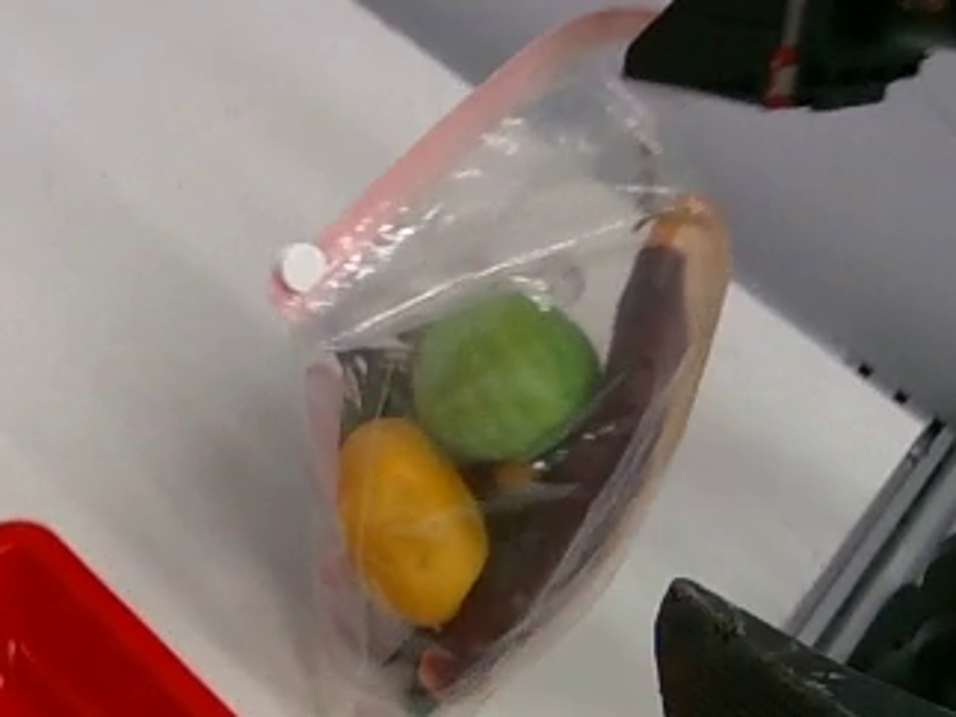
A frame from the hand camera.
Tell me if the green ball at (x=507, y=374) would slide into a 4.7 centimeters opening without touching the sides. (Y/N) N
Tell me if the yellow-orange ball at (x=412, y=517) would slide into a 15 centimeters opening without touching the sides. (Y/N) Y
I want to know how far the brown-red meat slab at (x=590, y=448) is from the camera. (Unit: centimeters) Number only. 45.7
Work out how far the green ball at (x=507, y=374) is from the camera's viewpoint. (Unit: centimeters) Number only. 45.4
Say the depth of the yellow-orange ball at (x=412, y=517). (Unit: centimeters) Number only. 47.3
